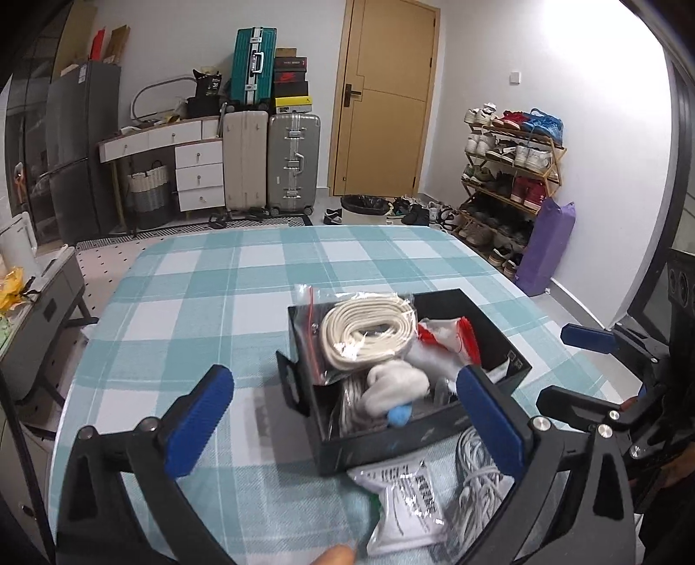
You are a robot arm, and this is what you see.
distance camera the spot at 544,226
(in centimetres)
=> Approx. 106.2 centimetres
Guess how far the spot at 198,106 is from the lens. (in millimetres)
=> Approx. 1252 millimetres
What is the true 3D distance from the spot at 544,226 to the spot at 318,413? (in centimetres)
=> Approx. 143.9 centimetres
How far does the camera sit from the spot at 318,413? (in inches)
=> Approx. 5.4 inches
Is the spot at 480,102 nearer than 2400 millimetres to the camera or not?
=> Yes
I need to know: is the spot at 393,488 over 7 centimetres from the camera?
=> Yes
